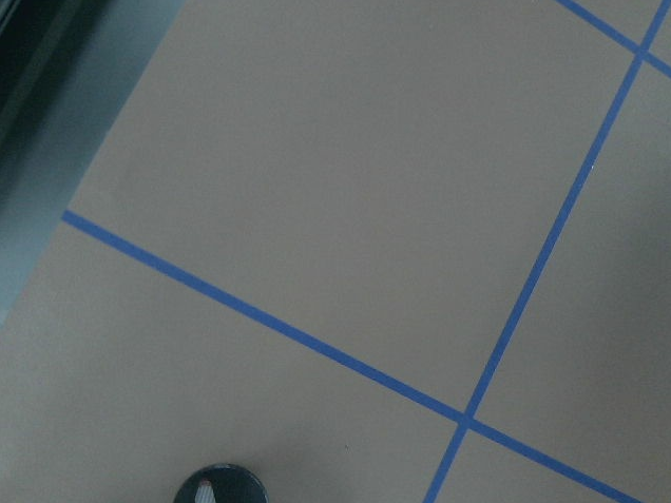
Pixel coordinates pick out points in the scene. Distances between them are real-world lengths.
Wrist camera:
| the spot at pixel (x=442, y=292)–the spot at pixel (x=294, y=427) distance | 18.4 cm |
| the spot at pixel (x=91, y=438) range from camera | 42.3 cm |
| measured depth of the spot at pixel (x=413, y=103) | 45.8 cm |
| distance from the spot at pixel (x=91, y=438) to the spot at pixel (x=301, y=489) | 18.9 cm |
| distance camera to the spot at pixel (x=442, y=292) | 46.1 cm |
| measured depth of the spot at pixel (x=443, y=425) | 46.1 cm |
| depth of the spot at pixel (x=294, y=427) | 44.4 cm |
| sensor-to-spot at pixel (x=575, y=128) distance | 47.6 cm |
